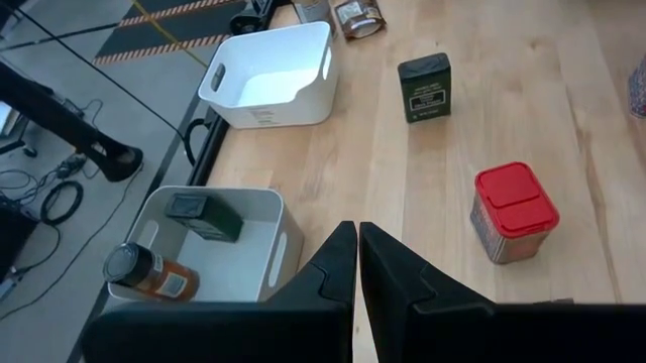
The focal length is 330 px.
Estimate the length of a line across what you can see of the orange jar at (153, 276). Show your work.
Physical size ≈ 10.9 cm
Edges: (108, 256), (194, 295)
Size in the image = √((194 − 108)² + (295 − 256)²) = 94 px
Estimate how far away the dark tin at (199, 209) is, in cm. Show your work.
Physical size ≈ 9.5 cm
Edges: (173, 194), (239, 234)
Size in the image = √((239 − 173)² + (234 − 194)²) = 77 px
Depth = focal length × physical size ÷ size in the image = 330 × 9.5 ÷ 77 = 40.7 cm
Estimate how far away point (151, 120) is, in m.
2.107
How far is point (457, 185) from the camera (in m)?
0.381
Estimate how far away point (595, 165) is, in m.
0.344
